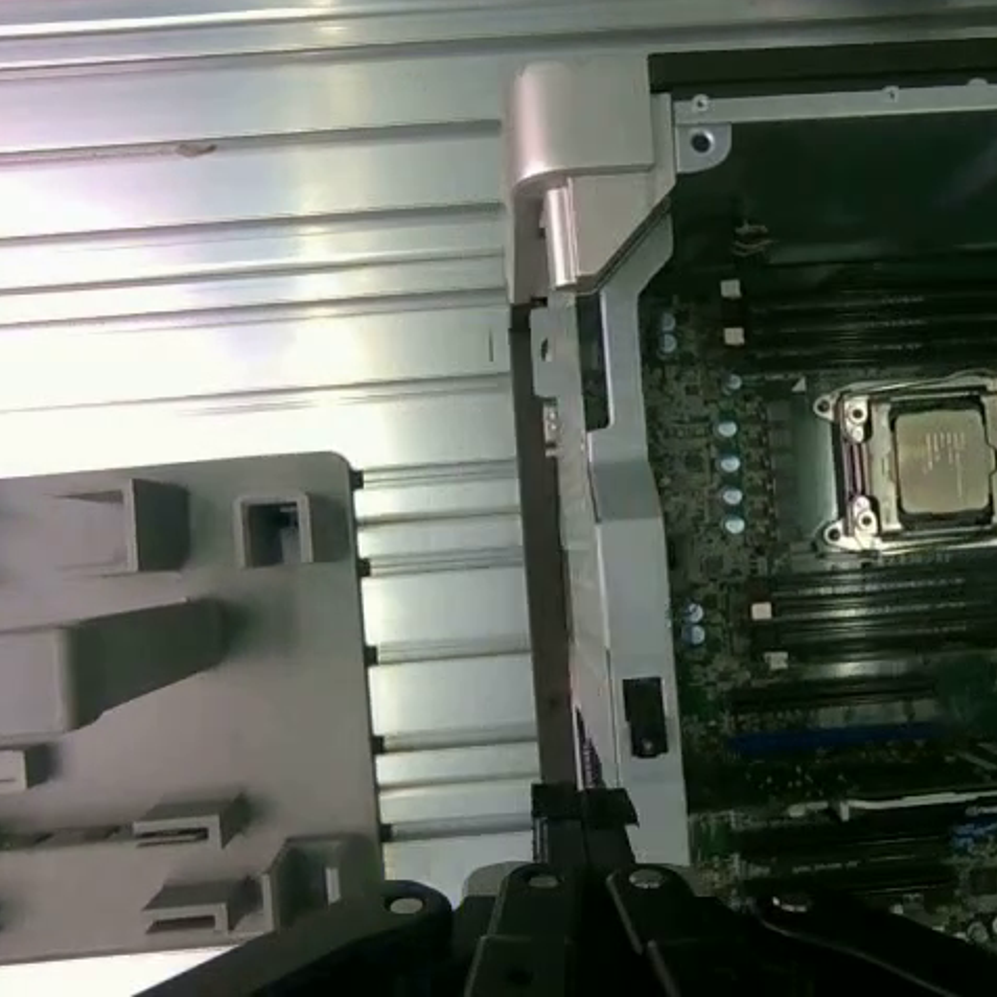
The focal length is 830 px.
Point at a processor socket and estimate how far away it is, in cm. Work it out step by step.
Location: (933, 452)
Opposite edges: (927, 381), (939, 548)
Apparent size = sqrt((939 - 927)^2 + (548 - 381)^2) = 167 px
Actual size ≈ 7.3 cm
Depth = focal length * actual size / apparent size = 830 * 7.3 / 167 = 36.3 cm
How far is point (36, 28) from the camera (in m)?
0.379
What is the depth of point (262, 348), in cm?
37.5
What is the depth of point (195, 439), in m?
0.373
